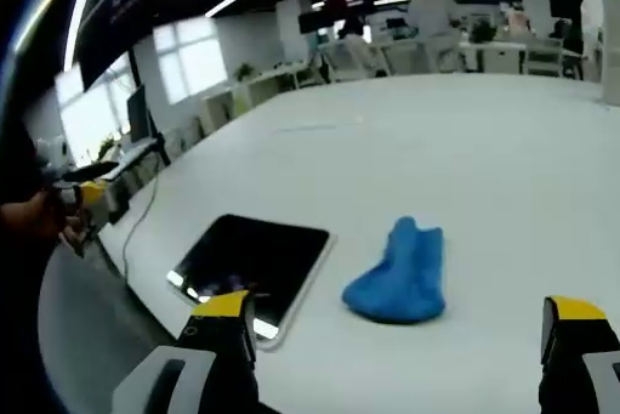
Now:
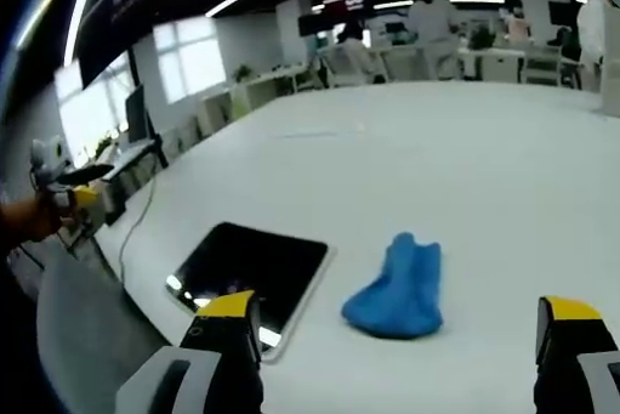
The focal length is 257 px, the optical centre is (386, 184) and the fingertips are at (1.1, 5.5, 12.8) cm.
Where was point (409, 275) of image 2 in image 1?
[411, 260]
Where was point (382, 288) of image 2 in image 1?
[384, 272]
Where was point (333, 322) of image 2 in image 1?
[333, 308]
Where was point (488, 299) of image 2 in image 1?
[491, 283]
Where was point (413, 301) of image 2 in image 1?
[414, 285]
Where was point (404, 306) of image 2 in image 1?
[406, 290]
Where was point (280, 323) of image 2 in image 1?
[278, 315]
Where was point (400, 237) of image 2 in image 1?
[402, 221]
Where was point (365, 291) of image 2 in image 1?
[367, 276]
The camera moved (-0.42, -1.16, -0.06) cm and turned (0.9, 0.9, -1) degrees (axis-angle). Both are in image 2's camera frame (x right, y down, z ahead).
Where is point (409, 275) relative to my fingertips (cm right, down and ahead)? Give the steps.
Match in image 1: (411, 260)
Lens distortion: too large to triangulate
Depth by eye ~ 22.8 cm
Right of the camera ~ 2.2 cm
Down from the camera ~ 8.4 cm
From the fingertips = (right, down, depth) - fingertips = (2.2, 8.4, 22.8) - (1.1, 5.5, 12.8) = (1.1, 2.9, 10.0) cm
Between the fingers? no
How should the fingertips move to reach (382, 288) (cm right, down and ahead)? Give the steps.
Match in image 1: (384, 272)
Lens distortion: too large to triangulate
Depth by eye ~ 22.1 cm
Right of the camera ~ -0.3 cm
Down from the camera ~ 9.5 cm
From the fingertips = (right, down, depth) - fingertips = (-0.3, 9.5, 22.1) - (1.1, 5.5, 12.8) = (-1.4, 4.0, 9.3) cm
Between the fingers? no
